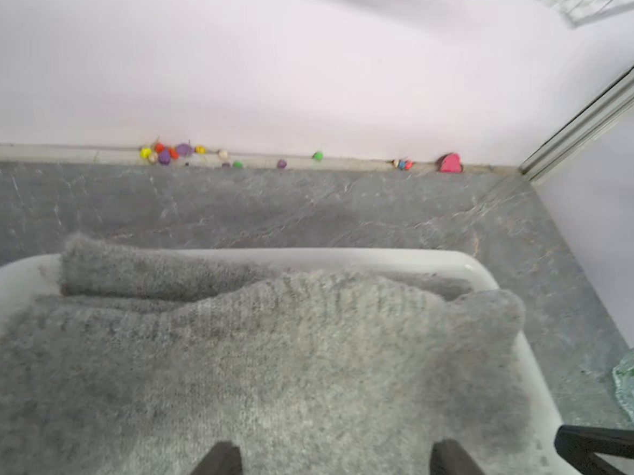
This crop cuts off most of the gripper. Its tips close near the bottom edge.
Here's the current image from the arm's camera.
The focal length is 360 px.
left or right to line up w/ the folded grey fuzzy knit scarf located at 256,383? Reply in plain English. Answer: Easy: left.
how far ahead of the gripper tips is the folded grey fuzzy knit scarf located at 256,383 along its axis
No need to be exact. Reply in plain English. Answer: Looks like 71 millimeters.
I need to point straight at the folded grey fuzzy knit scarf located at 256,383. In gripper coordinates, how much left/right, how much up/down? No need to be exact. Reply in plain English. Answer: Move the gripper 35 millimeters left and 46 millimeters down.
